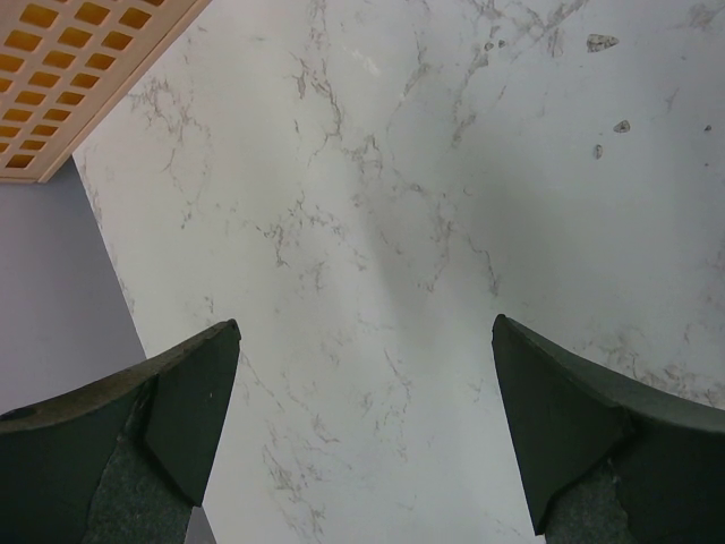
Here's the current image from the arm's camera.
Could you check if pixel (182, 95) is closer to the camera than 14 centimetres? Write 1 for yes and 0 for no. 0
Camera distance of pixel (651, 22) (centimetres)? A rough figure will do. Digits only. 16
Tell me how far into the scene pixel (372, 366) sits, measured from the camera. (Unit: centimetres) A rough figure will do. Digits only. 24
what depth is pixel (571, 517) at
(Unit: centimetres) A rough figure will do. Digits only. 9
